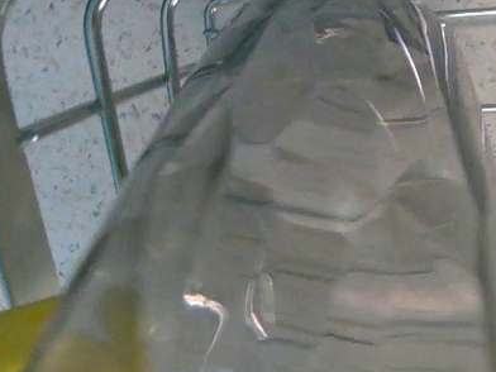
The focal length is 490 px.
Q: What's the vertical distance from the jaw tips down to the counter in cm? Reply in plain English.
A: The fingertips are 10.4 cm off the counter.
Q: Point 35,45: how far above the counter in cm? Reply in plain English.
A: Relative to the counter, the height of point 35,45 is 0.0 cm.
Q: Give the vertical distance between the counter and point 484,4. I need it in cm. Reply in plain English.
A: Point 484,4 is 0.0 cm above the counter.
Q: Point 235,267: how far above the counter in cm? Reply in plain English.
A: Point 235,267 is 11.2 cm above the counter.
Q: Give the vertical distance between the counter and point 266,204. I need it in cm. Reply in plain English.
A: Point 266,204 is 10.5 cm above the counter.
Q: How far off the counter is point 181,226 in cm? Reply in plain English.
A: Measured up from the counter, point 181,226 is at 11.0 cm.
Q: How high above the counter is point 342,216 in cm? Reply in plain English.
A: Point 342,216 is 10.4 cm above the counter.
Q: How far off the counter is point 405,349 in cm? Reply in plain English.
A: Measured up from the counter, point 405,349 is at 11.4 cm.
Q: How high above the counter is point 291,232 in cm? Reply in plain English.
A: Point 291,232 is 10.7 cm above the counter.
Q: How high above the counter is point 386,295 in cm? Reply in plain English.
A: Measured up from the counter, point 386,295 is at 11.0 cm.
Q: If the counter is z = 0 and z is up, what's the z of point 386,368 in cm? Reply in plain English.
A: Point 386,368 is 11.6 cm above the counter.
